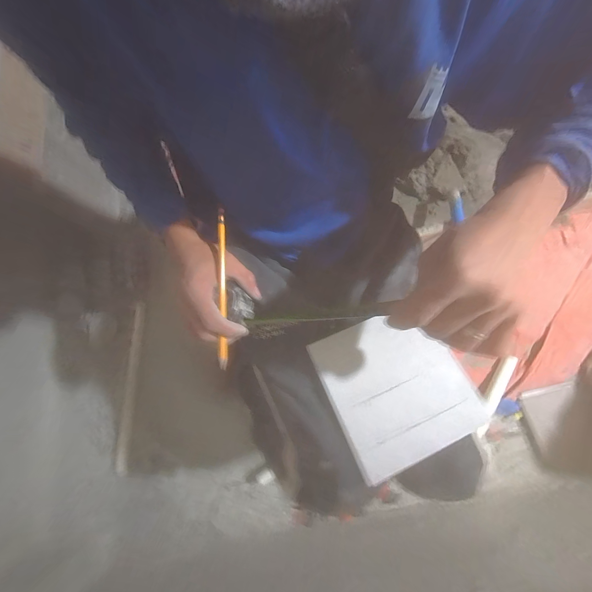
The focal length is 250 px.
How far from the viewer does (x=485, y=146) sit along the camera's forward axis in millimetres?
912

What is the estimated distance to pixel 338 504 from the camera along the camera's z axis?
0.832 feet

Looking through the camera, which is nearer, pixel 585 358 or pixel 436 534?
pixel 436 534

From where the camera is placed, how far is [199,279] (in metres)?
0.284

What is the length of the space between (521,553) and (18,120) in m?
1.300

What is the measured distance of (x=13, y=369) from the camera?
596mm

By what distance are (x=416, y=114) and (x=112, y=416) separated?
0.920 meters

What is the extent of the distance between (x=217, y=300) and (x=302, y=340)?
0.379 feet

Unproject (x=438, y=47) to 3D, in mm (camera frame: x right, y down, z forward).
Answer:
(89, -155, 157)

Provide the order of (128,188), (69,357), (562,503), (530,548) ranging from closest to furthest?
(128,188)
(530,548)
(562,503)
(69,357)

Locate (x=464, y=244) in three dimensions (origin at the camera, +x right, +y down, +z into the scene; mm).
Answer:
(123, -38, 184)

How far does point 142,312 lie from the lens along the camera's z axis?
73.9 centimetres

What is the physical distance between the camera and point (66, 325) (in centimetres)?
72.9

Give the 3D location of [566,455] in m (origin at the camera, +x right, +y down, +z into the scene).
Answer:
(0.667, 0.393, 0.620)

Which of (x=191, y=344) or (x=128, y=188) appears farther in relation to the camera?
(x=191, y=344)

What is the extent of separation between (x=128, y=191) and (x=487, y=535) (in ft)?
2.908

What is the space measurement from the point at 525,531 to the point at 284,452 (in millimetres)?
575

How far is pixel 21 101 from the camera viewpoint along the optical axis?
52.8cm

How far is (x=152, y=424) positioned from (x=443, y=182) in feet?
3.653

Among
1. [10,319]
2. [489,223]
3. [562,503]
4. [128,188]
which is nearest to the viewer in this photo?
[489,223]

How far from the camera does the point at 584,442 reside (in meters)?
0.634

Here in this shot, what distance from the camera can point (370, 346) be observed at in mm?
295

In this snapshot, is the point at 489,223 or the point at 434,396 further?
the point at 434,396
